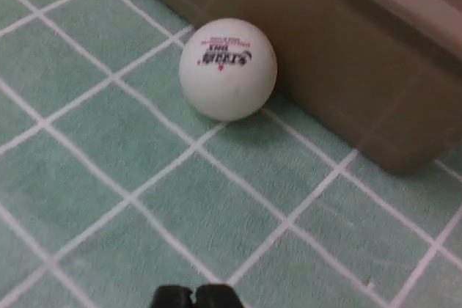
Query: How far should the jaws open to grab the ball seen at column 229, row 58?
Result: About 3.9 centimetres
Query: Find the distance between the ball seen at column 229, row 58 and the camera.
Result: About 25.8 centimetres
